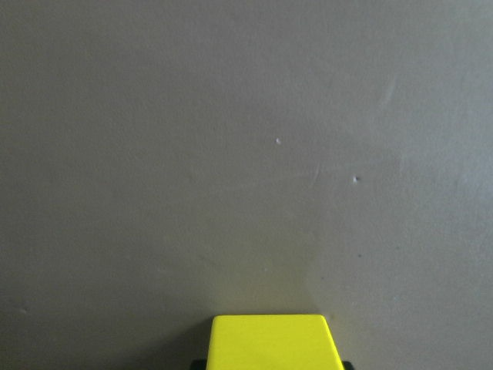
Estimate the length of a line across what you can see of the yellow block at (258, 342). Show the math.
Physical size ≈ 4.8 cm
Edges: (209, 342), (333, 342)
Size in the image = 333 - 209 = 124 px
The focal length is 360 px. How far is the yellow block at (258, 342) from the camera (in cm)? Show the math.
Depth = focal length * physical size / size in the image = 360 * 4.8 / 124 = 13.9 cm
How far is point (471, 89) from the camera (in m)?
0.141
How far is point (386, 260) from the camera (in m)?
0.157
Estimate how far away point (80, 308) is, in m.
0.156
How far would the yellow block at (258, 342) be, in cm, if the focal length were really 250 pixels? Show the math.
Depth = focal length * physical size / size in the image = 250 * 4.8 / 124 = 9.7 cm
